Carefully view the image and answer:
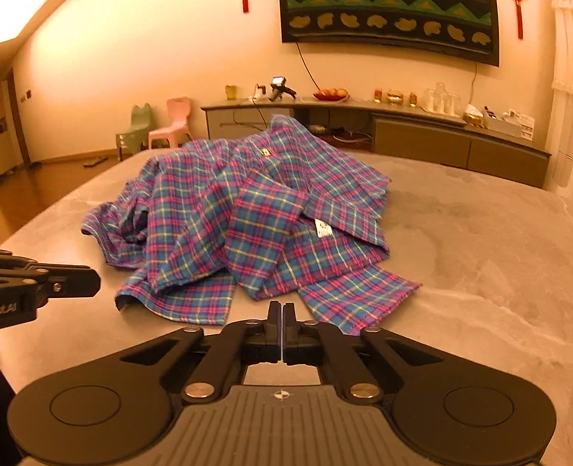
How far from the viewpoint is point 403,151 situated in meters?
1.577

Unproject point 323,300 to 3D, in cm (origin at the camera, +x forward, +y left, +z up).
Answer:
(26.7, -3.6, -6.5)

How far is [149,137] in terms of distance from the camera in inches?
90.13

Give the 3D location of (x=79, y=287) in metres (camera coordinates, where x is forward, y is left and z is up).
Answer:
(0.156, 0.144, -0.037)

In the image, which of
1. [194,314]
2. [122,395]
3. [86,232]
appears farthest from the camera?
[86,232]

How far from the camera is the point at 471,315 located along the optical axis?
246 mm

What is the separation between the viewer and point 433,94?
59.94 inches

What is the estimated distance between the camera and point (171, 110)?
2.392m

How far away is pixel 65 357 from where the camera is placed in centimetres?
20.4

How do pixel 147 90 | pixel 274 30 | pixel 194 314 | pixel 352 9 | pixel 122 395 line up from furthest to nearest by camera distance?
pixel 147 90
pixel 274 30
pixel 352 9
pixel 194 314
pixel 122 395

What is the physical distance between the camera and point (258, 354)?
0.295 ft

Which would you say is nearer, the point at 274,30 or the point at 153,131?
the point at 274,30

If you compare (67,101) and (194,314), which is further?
(67,101)

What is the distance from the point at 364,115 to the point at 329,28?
2.193 ft

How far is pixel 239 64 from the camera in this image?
6.544 feet

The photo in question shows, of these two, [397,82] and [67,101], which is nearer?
[397,82]

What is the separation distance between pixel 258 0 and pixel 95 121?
2455 millimetres

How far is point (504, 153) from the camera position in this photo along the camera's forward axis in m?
1.306

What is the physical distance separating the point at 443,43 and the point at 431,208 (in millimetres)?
1674

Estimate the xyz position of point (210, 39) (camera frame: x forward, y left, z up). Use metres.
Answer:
(1.917, 0.622, 1.639)

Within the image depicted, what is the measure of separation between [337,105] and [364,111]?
177mm

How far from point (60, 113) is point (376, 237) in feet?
15.179

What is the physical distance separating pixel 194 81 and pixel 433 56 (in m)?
1.972
